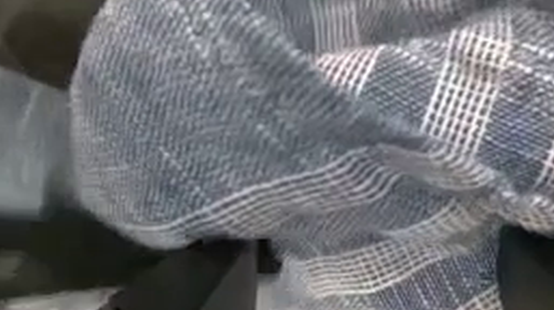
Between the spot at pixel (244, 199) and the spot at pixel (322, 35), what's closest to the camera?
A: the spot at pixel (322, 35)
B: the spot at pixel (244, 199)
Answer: B
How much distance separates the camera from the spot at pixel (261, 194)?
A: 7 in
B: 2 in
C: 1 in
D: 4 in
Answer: D
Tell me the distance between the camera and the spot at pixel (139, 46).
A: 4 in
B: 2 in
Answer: A
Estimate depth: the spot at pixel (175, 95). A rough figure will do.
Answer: 3 in
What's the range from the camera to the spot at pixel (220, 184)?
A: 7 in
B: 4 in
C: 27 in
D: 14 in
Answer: B
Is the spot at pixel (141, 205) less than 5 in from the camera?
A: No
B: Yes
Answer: B
